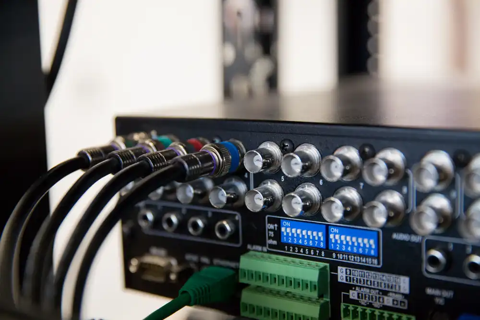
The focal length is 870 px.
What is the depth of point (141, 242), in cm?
40.8
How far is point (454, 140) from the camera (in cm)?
31.1
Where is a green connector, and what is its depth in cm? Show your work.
Location: (285, 274)
Endpoints: (240, 265), (329, 281)
Span in pixels = √((329 − 240)² + (281 − 265)²) = 90 px
Actual span ≈ 3.7 cm
Depth = focal length × actual span / span in pixels = 870 × 3.7 / 90 = 35.8 cm
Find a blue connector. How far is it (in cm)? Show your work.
Location: (213, 160)
Endpoints: (173, 162), (245, 151)
Span in pixels = √((245 − 173)² + (162 − 151)²) = 73 px
Actual span ≈ 2.9 cm
Depth = focal length × actual span / span in pixels = 870 × 2.9 / 73 = 34.6 cm
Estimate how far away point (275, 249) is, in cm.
36.4
